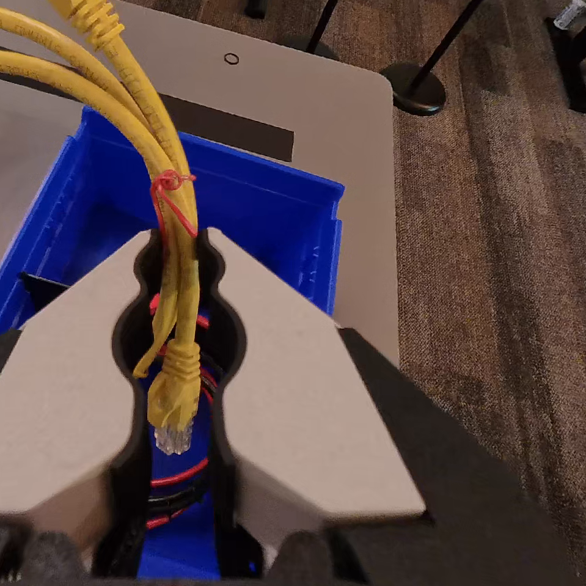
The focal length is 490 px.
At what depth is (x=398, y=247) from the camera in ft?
4.916

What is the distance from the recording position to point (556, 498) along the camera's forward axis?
1305mm

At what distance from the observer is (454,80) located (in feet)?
6.510

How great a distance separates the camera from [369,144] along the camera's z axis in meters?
0.591

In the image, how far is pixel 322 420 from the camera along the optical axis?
0.080 metres

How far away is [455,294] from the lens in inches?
58.70

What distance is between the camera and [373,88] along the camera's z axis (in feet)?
2.110

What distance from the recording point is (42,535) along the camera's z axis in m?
0.055

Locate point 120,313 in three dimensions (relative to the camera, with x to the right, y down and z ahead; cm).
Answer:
(-3.5, 0.4, 9.2)

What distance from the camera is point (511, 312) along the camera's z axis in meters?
1.529
